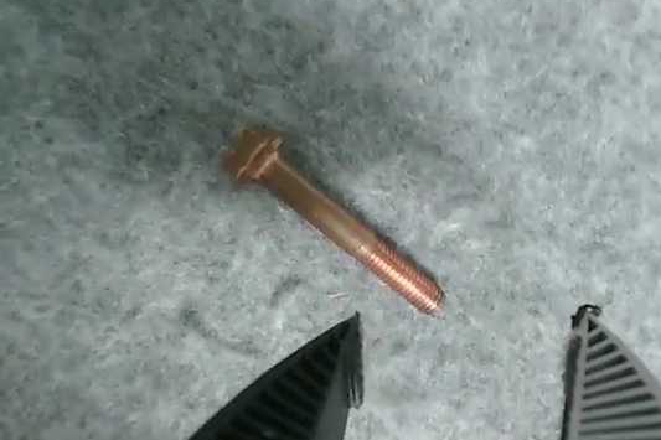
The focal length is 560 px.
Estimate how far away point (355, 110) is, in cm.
17.1
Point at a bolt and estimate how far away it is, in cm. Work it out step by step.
Position in the image: (332, 220)
Edge pixels: (234, 139), (439, 284)
Size in the image = sqrt((439 - 234)**2 + (284 - 139)**2) = 251 px
True size ~ 7.6 cm
Depth = focal length * true size / size in the image = 560 * 7.6 / 251 = 17.0 cm
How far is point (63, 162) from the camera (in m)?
0.159
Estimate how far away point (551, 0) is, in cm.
18.0
